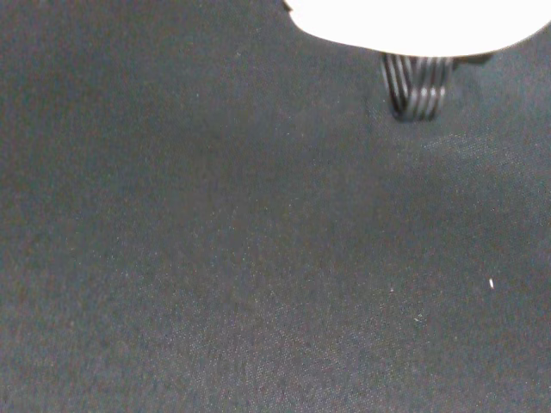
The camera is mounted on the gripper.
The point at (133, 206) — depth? The camera is 20.0 cm from the point at (133, 206).
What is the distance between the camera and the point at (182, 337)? The camera is 19.7 cm from the point at (182, 337).
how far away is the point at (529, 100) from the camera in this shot Its depth is about 19.9 cm.
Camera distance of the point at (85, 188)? Maybe 20.1 cm.
